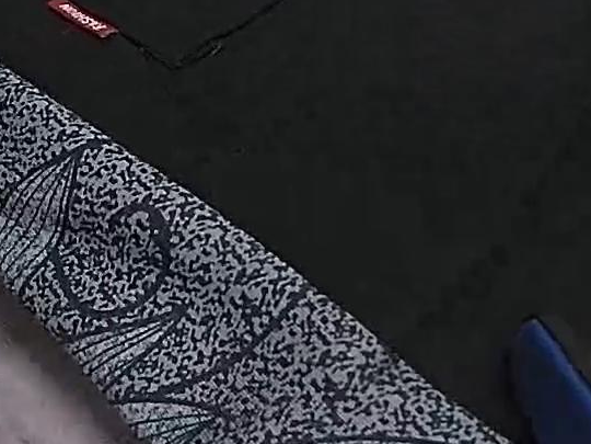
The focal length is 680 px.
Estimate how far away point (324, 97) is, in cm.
15.2
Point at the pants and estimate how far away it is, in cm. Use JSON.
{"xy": [460, 64], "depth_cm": 15.2}
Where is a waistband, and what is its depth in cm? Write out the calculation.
Pixel: (241, 338)
Opposite edges: (103, 396), (250, 235)
Span in the image = sqrt((250 - 103)^2 + (396 - 235)^2) = 218 px
Real span: about 4.3 cm
Distance = focal length * real span / span in the image = 680 * 4.3 / 218 = 13.4 cm
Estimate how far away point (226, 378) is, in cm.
12.0
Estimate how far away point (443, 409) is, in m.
0.107
